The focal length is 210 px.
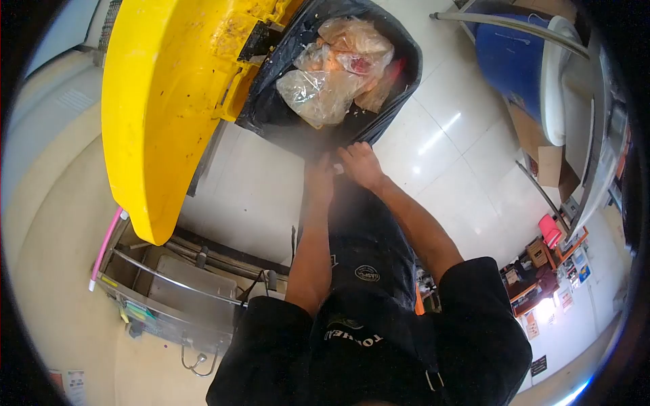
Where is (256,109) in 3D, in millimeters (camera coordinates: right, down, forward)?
(-152, -220, 448)

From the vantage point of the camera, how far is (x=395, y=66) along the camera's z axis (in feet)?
1.338

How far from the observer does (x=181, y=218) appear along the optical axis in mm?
1319

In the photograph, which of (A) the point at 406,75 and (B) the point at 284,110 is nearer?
(A) the point at 406,75

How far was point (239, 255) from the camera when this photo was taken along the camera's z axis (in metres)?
1.595

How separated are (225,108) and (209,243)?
141.2 centimetres

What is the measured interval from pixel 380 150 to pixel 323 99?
0.658 metres

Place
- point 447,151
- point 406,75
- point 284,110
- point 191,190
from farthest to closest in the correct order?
point 447,151, point 191,190, point 284,110, point 406,75

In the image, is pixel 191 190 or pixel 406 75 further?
pixel 191 190

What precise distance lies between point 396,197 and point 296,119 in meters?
0.342

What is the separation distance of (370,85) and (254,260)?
158.0 centimetres

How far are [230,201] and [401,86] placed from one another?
4.103 ft

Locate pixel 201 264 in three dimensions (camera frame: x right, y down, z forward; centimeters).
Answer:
(-73.0, 38.6, 109.0)

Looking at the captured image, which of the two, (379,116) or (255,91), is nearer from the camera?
(255,91)

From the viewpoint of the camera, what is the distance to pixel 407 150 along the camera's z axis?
1097 millimetres

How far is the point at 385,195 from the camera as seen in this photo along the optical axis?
0.440m

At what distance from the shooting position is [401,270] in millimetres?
444

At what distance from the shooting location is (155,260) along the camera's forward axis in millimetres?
908

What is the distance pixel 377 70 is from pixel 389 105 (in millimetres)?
112

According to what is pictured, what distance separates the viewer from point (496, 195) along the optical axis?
1.400m

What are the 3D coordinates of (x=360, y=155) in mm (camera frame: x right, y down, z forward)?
(90, -103, 458)

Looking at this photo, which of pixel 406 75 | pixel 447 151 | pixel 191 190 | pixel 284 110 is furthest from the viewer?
pixel 447 151

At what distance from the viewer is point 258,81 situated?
1.206ft
